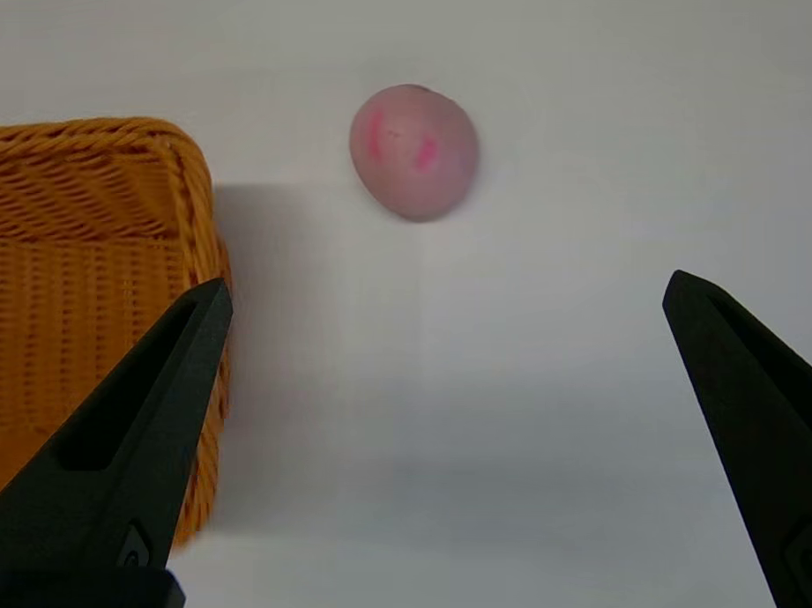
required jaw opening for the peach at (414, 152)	7.3 cm
